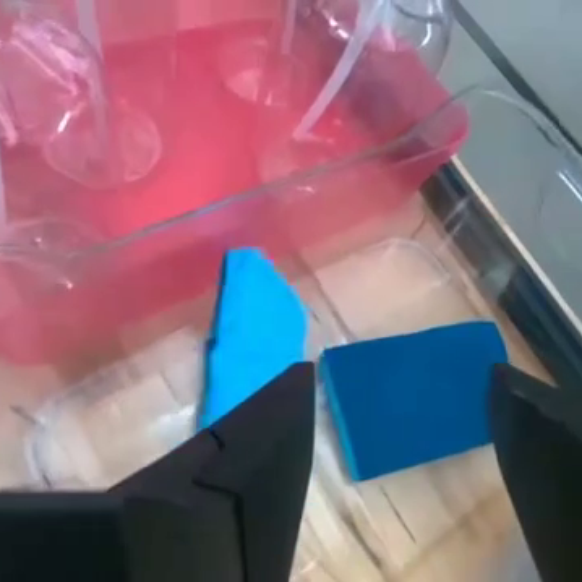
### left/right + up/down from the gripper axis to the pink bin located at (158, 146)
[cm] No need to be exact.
Move 12cm left and 3cm up.

